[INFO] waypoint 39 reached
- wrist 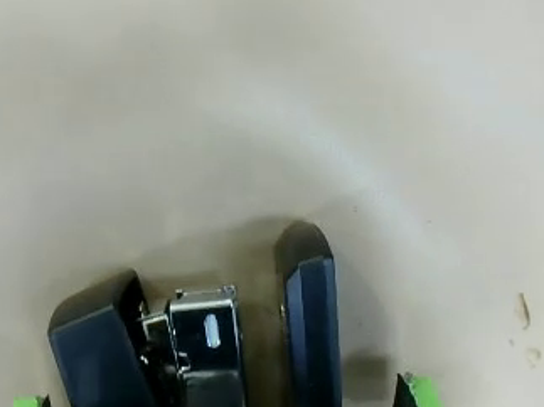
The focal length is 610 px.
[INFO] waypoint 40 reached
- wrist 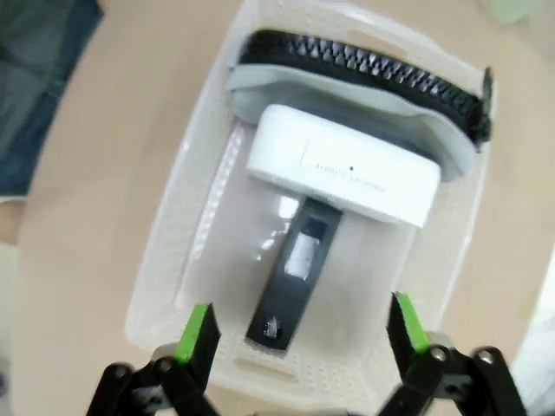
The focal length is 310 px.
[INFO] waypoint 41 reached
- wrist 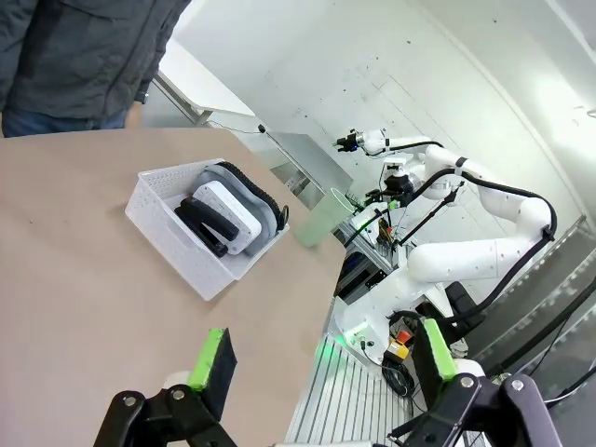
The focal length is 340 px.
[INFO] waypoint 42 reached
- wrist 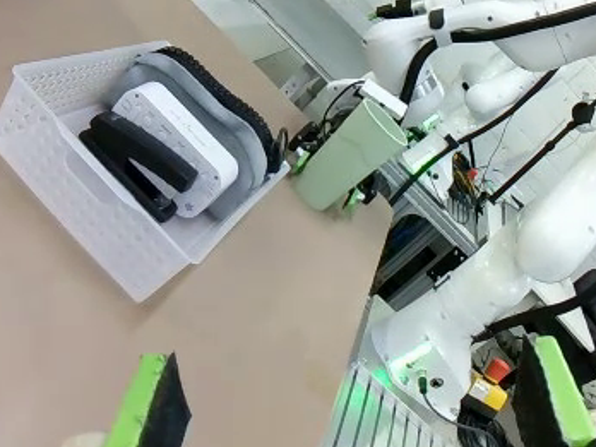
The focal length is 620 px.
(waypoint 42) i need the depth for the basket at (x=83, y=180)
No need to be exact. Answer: 46 centimeters
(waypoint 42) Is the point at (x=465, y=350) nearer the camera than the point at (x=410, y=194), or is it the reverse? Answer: the point at (x=465, y=350)
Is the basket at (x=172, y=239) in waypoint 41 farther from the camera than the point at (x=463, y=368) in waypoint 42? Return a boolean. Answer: false
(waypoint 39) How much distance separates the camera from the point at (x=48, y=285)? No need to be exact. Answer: 14 centimeters
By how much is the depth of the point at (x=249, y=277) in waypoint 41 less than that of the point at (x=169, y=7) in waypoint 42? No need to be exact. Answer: 40 centimeters
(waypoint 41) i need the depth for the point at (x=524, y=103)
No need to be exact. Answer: 273 centimeters
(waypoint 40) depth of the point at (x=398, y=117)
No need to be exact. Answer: 19 centimeters
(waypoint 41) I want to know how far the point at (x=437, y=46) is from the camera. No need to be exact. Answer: 290 centimeters
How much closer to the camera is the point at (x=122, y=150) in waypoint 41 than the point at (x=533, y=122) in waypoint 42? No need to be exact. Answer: 250 centimeters
